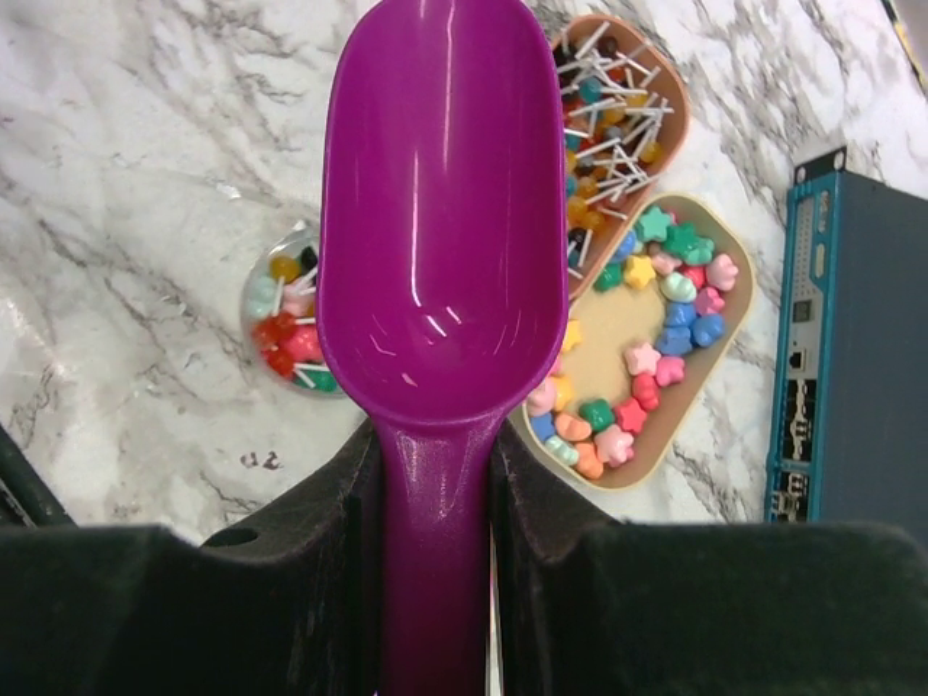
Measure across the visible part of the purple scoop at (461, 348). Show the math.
Actual size ≈ 5.2 cm
Endpoints: (324, 348), (557, 348)
Size in the image = 557 − 324 = 233 px
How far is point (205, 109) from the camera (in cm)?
31.1
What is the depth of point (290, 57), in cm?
32.7
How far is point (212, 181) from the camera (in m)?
0.310
